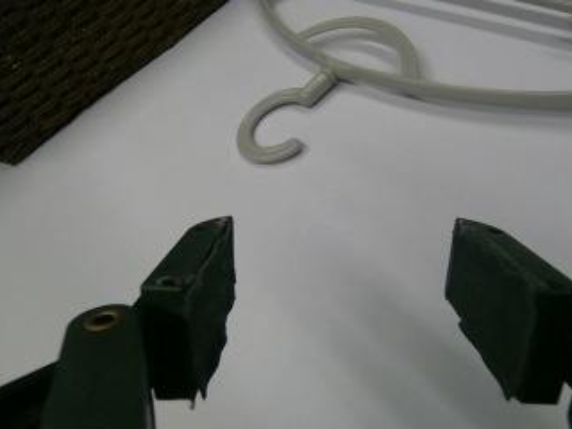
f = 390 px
**Question:** How far back from the lens is point column 16, row 24? Tell me briefly.
**Answer:** Maybe 0.323 m.

**Question:** How far into the scene is point column 9, row 174, counting from the camera? Tell me briefly.
**Answer:** Depth: 0.369 m.

**Question:** Let me know whether point column 9, row 363 is farther from the camera than 0.4 m.
**Answer:** no

**Question:** What's the straight distance from point column 9, row 363 over to point column 70, row 317? Tell me briefly.
**Answer:** Close to 0.044 m.

**Question:** How far does the camera sit from point column 52, row 292? Tell me briefly.
**Answer:** Estimated at 0.261 m.

**Question:** From the camera's point of view, is point column 147, row 50 more than 0.9 m away?
**Answer:** no

